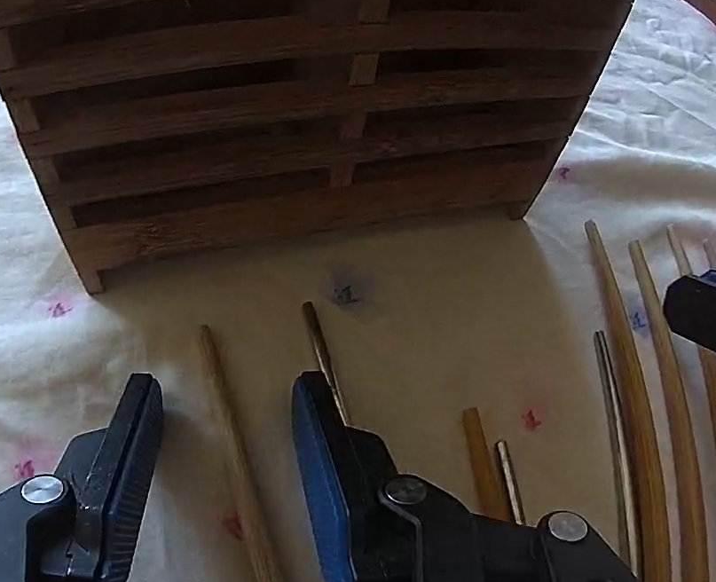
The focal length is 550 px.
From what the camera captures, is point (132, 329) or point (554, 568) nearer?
point (554, 568)

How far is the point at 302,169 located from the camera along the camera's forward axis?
123 mm

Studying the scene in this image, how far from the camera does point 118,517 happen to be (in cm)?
7.1

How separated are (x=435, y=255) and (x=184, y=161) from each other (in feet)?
0.26

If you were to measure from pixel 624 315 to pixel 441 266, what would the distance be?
0.06 metres

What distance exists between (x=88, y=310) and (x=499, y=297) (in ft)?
0.37

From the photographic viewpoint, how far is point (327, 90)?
106 millimetres

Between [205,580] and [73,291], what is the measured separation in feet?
0.27

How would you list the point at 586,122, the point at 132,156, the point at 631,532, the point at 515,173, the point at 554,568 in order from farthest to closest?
the point at 586,122, the point at 515,173, the point at 631,532, the point at 132,156, the point at 554,568

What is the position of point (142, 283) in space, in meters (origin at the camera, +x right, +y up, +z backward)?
(-0.056, 0.002, -0.136)

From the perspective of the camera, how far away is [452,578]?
6.7 cm

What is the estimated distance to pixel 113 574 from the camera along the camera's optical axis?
63 mm

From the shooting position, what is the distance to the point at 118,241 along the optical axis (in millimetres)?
121

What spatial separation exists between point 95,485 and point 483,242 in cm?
12.9

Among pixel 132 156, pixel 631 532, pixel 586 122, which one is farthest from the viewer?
pixel 586 122

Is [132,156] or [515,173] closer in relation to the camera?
[132,156]

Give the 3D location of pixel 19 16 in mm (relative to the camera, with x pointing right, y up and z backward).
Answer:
(-52, 44, -67)

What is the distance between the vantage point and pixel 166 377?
12.5cm

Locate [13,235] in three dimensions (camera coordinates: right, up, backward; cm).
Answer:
(-9.9, 1.5, -13.6)

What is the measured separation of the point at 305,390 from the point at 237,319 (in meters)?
0.03

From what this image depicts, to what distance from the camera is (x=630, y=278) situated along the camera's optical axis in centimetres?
17.3

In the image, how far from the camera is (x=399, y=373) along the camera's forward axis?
13.8 centimetres
